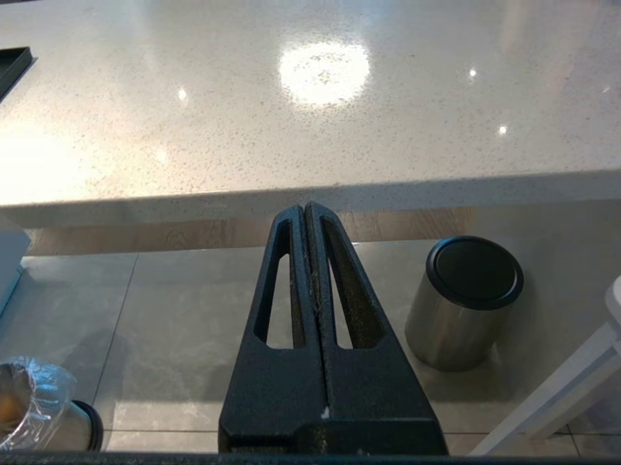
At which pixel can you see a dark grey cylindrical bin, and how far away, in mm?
[467,299], 903 mm

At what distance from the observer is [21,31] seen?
690 mm

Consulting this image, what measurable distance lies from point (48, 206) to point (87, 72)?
277 mm

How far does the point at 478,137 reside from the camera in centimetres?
42.4

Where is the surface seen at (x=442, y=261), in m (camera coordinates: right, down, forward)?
(0.293, 0.065, 0.968)

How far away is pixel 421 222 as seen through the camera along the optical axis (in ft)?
4.681

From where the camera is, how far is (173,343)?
45.66 inches

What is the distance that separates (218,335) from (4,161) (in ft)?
2.704

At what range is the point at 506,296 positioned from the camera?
2.978ft

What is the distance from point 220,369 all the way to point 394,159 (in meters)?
0.888

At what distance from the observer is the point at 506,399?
1053 millimetres

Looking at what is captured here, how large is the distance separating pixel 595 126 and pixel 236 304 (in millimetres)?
1004

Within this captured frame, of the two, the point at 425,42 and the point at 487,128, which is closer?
the point at 487,128

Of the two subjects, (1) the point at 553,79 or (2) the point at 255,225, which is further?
(2) the point at 255,225

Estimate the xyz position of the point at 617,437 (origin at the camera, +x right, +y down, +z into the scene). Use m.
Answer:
(0.682, 0.460, 0.988)

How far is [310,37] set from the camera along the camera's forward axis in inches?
23.39

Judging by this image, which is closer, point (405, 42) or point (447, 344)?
point (405, 42)

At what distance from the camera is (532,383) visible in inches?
38.65
